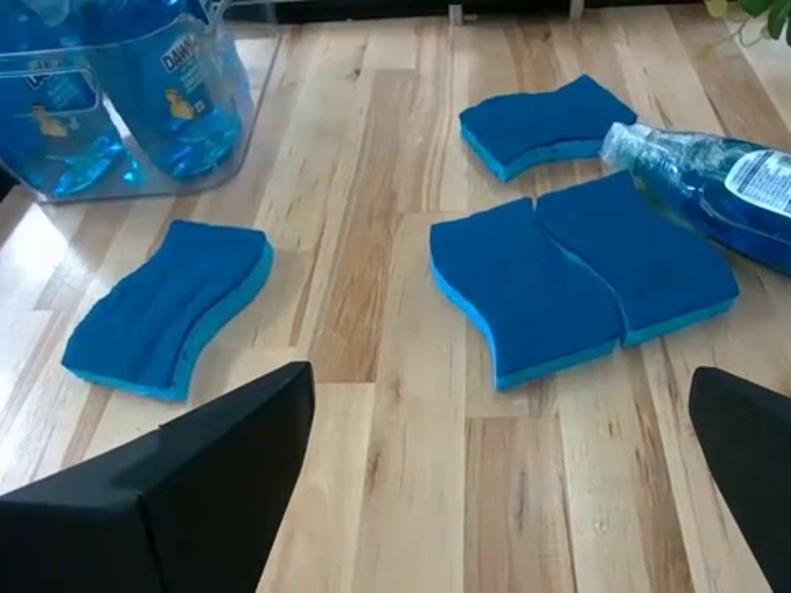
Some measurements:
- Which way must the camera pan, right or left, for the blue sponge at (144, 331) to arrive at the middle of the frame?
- left
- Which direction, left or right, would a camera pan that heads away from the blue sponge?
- right
